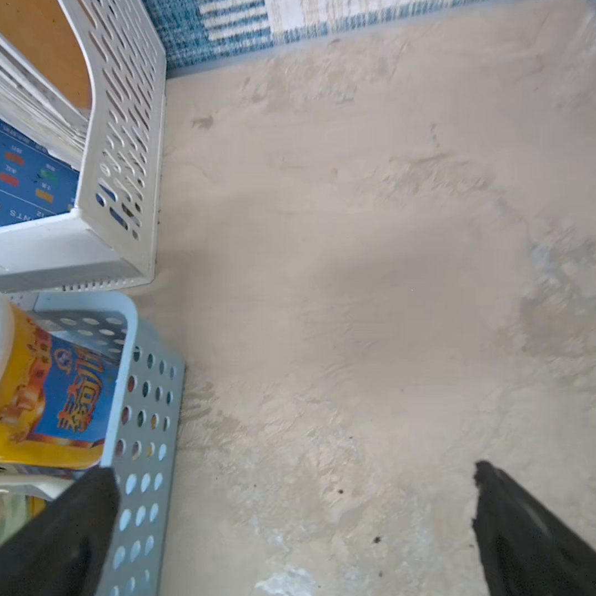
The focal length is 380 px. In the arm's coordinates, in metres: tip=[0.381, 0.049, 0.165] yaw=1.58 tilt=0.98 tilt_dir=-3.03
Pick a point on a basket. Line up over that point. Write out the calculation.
Basket: pixel (88, 249)
Spot straight below the gripper: (336, 498)
Offset right in the image ≈ -0.157 m
Offset up in the image ≈ 0.137 m
Image right, in the arm's axes = (cos(yaw), sin(yaw)) = (cos(1.58), sin(1.58)) = (-0.009, 1.000)
Image up, in the arm's axes = (-sin(yaw), cos(yaw)) = (-1.000, -0.009)
Move = offset right × image right + offset up × image up = -0.157 × (-0.009, 1.000) + 0.137 × (-1.000, -0.009) = (-0.136, -0.158) m
New position = tip + move = (0.381, 0.049) + (-0.136, -0.158) = (0.245, -0.109) m
Distance to move = √((-0.136)² + (-0.158)²) = 0.208 m
Lined up before the move (within 0.02 m)? 0.208 ≥ 0.02, so no
